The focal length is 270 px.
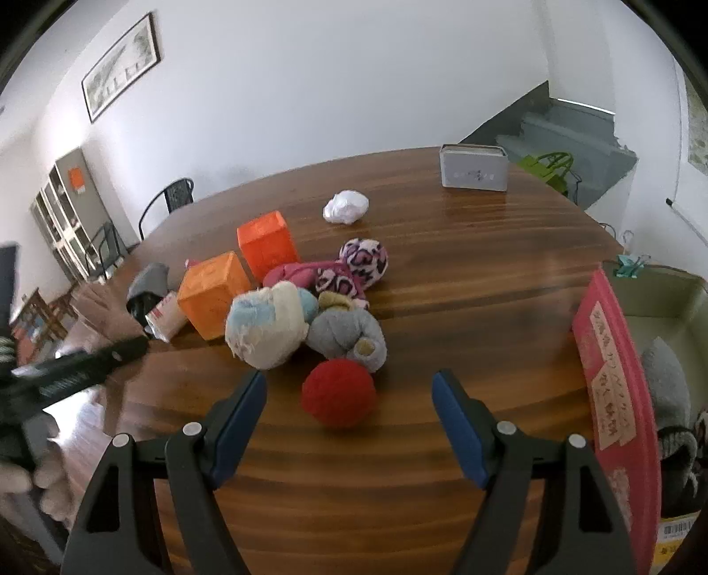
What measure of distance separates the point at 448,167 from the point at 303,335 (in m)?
0.35

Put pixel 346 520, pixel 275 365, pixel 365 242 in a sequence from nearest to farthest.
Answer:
1. pixel 346 520
2. pixel 275 365
3. pixel 365 242

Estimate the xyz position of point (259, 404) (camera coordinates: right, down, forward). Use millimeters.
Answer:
(-37, 42, 102)

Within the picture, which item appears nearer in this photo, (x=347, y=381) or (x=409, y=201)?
(x=347, y=381)

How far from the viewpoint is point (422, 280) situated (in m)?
0.24

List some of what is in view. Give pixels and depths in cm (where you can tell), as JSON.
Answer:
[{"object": "grey tin", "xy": [474, 168], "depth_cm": 34.5}, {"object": "pink card", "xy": [611, 376]}, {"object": "red ball", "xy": [339, 394], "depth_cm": 13.3}, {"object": "white-and-blue sock ball", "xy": [266, 330], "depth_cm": 15.5}, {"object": "purple patterned sock", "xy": [363, 259], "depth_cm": 20.8}, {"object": "open box", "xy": [664, 301]}]

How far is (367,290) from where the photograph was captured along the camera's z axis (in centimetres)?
24.0

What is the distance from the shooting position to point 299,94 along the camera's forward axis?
1388 millimetres

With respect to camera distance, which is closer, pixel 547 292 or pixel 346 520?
pixel 346 520

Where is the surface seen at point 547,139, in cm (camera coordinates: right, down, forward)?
(115.3, -93.7, 103.9)

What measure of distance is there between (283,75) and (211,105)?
0.60m

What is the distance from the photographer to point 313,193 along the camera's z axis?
1.561 feet

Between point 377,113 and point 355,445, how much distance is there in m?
1.86

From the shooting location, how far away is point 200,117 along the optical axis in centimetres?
148.5

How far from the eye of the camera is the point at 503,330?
17.6 centimetres

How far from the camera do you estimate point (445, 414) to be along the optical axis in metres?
0.09

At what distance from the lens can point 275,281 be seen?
234mm

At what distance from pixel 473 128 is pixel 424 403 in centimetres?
192.4
